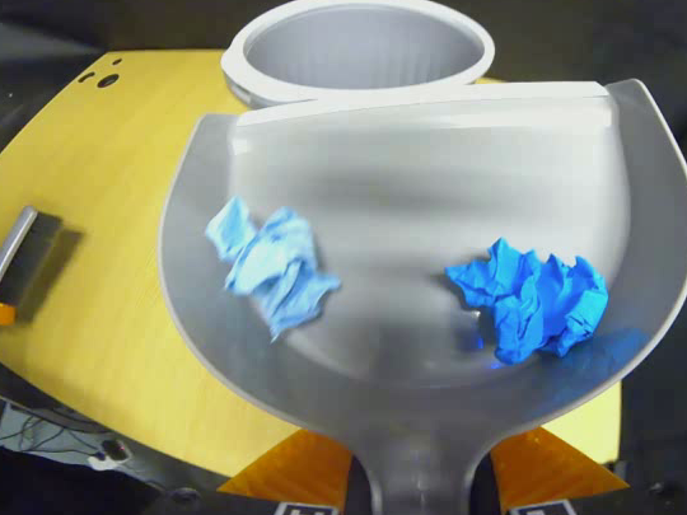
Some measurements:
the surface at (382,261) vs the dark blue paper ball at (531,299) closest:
the dark blue paper ball at (531,299)
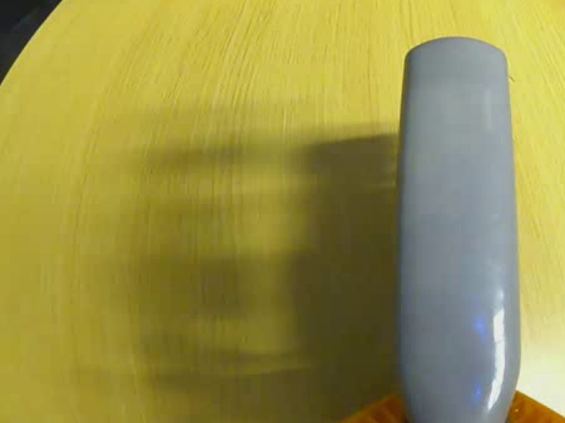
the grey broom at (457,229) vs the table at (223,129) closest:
the grey broom
